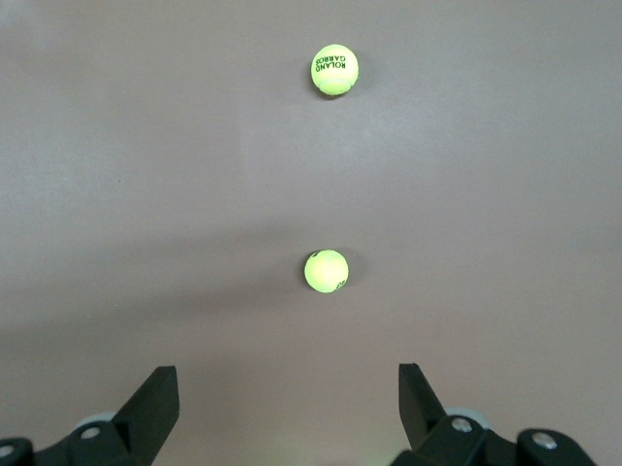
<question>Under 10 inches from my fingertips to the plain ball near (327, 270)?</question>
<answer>No.</answer>
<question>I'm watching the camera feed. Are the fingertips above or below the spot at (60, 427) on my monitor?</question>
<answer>Above.</answer>
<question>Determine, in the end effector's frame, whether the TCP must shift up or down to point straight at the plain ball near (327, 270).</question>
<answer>Down.</answer>
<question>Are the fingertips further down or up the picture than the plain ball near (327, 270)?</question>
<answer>Down.</answer>
